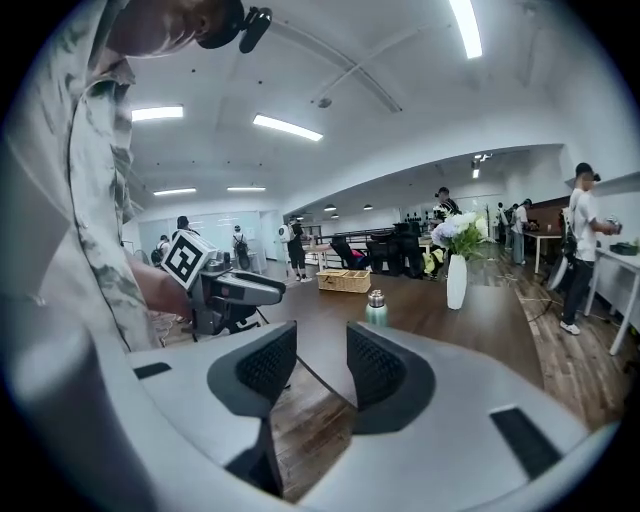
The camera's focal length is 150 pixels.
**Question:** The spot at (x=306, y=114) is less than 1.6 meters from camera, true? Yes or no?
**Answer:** no

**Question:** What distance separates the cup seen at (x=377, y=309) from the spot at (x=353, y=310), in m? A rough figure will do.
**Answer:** 0.2 meters

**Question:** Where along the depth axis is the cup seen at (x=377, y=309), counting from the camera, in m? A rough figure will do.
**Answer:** 0.4 meters

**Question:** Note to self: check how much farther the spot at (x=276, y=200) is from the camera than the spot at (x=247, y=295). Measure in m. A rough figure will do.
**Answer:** 6.0 meters

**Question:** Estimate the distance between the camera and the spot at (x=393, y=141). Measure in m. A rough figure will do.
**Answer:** 2.6 meters

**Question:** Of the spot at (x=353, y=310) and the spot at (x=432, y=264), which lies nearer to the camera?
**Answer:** the spot at (x=353, y=310)

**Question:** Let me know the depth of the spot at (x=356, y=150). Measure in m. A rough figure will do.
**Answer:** 3.2 meters

